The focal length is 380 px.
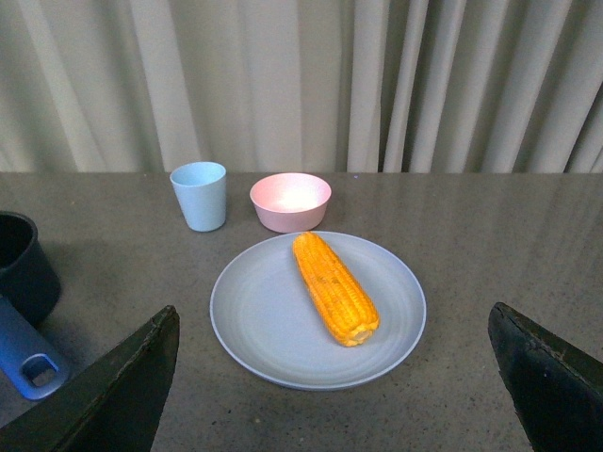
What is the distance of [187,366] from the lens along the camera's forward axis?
14.16 inches

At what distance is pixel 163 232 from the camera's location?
55.6 centimetres

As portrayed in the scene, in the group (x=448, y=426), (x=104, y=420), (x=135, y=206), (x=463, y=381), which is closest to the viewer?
(x=104, y=420)

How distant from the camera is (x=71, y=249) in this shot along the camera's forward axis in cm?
52.0

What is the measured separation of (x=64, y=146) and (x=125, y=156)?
0.13m

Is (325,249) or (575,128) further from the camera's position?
(575,128)

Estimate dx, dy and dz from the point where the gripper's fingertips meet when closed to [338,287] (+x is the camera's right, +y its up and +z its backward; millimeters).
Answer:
(29, -35, -276)

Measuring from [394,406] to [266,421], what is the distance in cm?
11.1

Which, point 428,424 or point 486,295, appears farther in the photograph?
point 486,295

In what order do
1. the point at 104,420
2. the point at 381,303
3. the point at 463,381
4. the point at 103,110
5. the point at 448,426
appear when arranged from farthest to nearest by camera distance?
the point at 103,110 → the point at 381,303 → the point at 463,381 → the point at 448,426 → the point at 104,420

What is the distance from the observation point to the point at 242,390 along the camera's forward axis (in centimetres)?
33.8

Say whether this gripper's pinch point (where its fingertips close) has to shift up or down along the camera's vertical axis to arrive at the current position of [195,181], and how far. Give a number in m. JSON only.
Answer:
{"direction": "up", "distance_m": 0.096}

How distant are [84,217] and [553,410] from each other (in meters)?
0.65

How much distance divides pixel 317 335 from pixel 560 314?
0.896 ft

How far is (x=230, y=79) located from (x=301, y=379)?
1.674 feet

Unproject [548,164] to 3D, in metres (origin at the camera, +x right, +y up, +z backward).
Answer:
(0.462, 0.123, -0.695)

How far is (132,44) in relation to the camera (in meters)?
0.61

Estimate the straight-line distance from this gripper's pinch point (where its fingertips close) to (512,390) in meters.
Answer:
0.05

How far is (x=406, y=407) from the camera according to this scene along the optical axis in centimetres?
32.4

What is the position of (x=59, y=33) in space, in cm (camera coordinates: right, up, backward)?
(-37.6, 30.7, -57.8)

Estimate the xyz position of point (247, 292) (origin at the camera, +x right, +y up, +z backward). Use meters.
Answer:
(-0.062, -0.071, -0.429)

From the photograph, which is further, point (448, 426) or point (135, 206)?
point (135, 206)

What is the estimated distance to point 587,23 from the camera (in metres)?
0.57

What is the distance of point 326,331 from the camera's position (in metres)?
0.39

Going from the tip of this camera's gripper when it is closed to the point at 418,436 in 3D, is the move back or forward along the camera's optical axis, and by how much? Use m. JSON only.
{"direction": "forward", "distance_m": 0.203}

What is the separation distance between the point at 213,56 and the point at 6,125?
16.27 inches

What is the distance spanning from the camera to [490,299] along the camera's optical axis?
43.2cm
